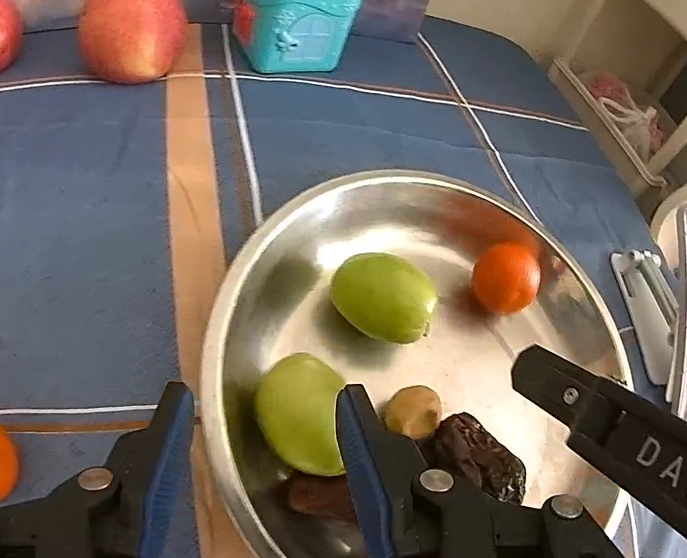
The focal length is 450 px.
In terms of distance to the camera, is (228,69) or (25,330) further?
(228,69)

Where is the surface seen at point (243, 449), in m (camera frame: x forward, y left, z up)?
(0.157, 0.035, -0.064)

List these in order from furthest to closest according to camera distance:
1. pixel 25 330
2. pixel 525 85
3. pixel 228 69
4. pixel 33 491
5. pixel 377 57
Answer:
pixel 525 85 > pixel 377 57 > pixel 228 69 > pixel 25 330 > pixel 33 491

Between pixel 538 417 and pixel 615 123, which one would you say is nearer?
pixel 538 417

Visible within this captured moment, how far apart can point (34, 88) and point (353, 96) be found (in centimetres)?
23.1

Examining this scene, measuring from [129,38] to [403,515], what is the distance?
0.925ft

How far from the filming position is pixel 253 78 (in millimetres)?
293

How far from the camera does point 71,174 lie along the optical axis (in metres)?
0.207

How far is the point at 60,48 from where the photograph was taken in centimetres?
26.3

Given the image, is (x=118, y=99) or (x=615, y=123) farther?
(x=615, y=123)

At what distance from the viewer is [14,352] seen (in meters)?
0.159

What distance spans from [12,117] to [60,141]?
0.160ft

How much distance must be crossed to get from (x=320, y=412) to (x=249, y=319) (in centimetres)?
5.2

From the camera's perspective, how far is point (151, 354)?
182 millimetres

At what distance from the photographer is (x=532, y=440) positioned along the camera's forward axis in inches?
8.69

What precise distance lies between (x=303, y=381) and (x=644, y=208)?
1.593 ft

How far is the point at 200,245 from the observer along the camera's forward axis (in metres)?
0.212

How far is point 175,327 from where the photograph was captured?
191 millimetres

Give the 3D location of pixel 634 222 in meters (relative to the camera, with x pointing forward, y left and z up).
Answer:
(0.372, -0.289, 0.052)

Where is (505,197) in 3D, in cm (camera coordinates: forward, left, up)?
(31.3, -12.1, 5.8)

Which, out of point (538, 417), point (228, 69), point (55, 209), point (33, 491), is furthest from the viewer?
point (228, 69)

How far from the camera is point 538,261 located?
25.9 cm

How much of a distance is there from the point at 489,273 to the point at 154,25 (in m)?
0.246
